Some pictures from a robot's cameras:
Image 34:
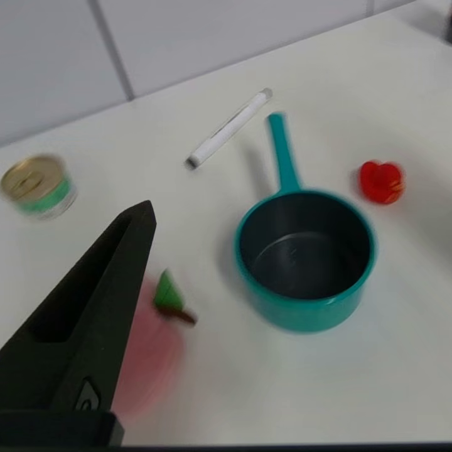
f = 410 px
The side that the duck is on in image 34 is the right.
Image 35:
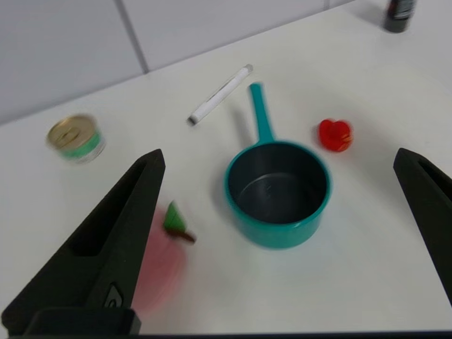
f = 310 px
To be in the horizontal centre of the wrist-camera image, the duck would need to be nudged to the left.
